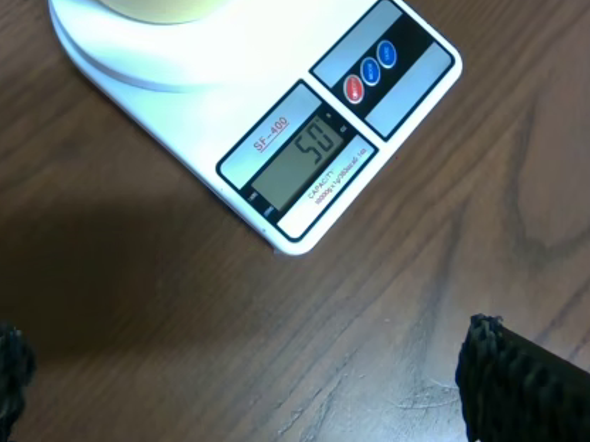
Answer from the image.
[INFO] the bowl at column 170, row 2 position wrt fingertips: Left: 3.5 cm, then up: 5.6 cm, then forward: 15.5 cm
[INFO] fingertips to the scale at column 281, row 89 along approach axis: 16.6 cm
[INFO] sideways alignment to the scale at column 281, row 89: Right: 1.7 cm
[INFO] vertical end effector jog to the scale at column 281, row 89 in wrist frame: Up: 1.3 cm
